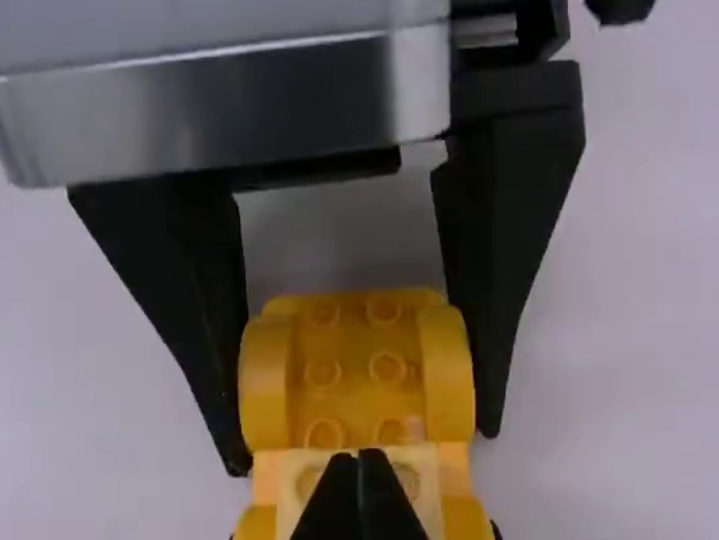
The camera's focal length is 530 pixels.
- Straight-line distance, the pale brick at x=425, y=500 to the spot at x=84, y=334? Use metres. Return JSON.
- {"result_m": 0.119}
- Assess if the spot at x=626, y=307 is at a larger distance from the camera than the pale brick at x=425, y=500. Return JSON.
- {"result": true}
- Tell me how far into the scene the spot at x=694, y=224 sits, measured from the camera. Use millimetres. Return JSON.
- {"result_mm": 171}
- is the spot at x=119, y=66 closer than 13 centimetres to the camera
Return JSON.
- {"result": true}
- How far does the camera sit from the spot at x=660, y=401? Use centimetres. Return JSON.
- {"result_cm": 14.5}
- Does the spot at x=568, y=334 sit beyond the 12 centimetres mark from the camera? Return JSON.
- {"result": true}
